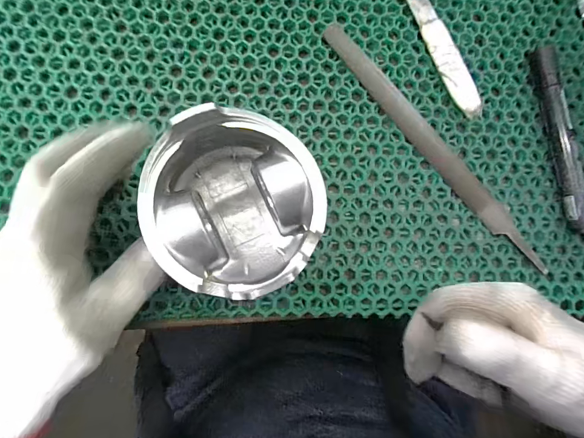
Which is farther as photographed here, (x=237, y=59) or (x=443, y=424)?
(x=443, y=424)

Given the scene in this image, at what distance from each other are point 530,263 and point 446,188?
86 mm

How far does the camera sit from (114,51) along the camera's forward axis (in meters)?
0.248

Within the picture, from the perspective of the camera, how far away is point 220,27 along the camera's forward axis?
0.257 metres

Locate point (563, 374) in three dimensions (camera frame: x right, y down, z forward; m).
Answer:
(0.121, 0.069, 0.149)

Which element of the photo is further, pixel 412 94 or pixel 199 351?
pixel 199 351

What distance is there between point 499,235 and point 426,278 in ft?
0.220

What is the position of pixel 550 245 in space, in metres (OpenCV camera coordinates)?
(0.203, 0.021, 0.264)

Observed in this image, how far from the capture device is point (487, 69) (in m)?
0.271

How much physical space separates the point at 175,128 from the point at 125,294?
0.283 ft

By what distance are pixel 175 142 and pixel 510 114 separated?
257mm

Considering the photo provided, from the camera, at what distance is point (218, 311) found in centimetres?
23.5

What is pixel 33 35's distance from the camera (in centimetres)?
24.3

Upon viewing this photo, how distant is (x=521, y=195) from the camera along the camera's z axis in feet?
0.867

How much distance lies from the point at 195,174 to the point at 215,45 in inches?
4.32

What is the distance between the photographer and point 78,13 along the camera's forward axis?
0.814 ft

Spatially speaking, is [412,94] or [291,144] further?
[412,94]

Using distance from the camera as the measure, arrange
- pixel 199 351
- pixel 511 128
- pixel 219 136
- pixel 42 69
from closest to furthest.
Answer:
1. pixel 219 136
2. pixel 42 69
3. pixel 511 128
4. pixel 199 351

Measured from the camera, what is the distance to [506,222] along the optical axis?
25.7 centimetres

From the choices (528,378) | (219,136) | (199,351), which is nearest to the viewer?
(528,378)

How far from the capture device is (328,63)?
0.261 meters

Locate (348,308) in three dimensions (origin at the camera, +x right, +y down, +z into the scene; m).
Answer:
(0.040, 0.064, 0.243)

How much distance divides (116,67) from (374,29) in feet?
0.643
